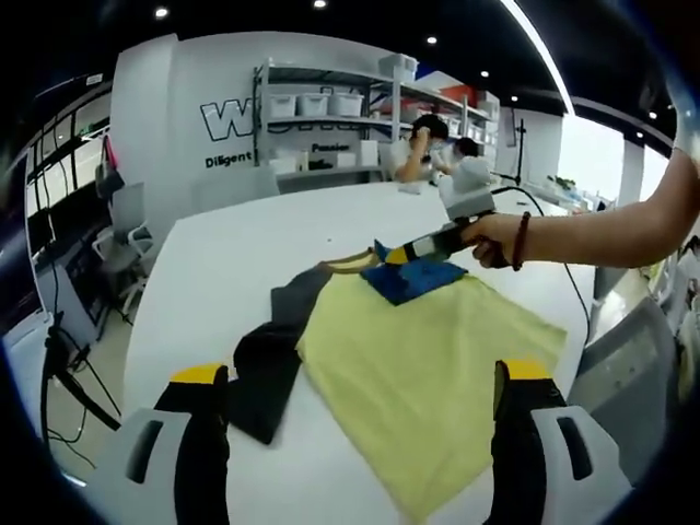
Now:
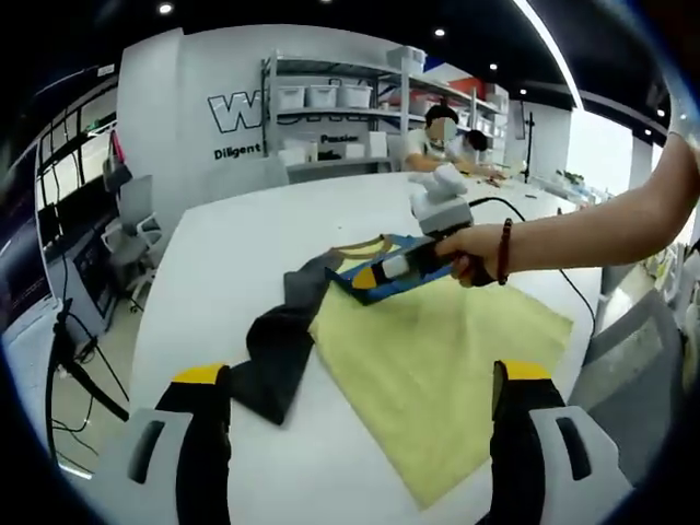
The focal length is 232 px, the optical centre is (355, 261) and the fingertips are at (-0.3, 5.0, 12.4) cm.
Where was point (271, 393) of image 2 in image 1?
[259, 413]
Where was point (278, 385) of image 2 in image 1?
[266, 405]
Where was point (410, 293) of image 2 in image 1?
[401, 308]
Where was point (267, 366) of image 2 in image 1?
[254, 386]
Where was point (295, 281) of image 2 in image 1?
[283, 297]
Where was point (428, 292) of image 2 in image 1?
[418, 306]
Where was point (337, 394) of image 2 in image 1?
[325, 413]
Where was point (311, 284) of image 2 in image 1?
[298, 300]
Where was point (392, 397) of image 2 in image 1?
[381, 415]
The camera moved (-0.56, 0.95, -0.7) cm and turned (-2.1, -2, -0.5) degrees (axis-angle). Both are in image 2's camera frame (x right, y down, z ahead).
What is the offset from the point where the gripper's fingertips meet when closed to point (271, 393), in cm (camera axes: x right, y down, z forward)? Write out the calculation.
In image 1: (259, 413)
Lens distortion: too large to triangulate
Depth by eye ≈ 19.9 cm
Right of the camera ≈ -8.6 cm
Down from the camera ≈ 13.5 cm
From the fingertips = (right, down, depth) - fingertips = (-8.6, 13.5, 19.9) - (-0.3, 5.0, 12.4) = (-8.3, 8.5, 7.5) cm
If I closed now, would that point be between the fingertips? no
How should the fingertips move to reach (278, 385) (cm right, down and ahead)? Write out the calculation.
In image 1: (266, 405)
Lens distortion: too large to triangulate
Depth by eye ≈ 21.0 cm
Right of the camera ≈ -8.1 cm
Down from the camera ≈ 13.0 cm
From the fingertips = (right, down, depth) - fingertips = (-8.1, 13.0, 21.0) - (-0.3, 5.0, 12.4) = (-7.8, 8.0, 8.6) cm
If I closed now, would that point be between the fingertips? no
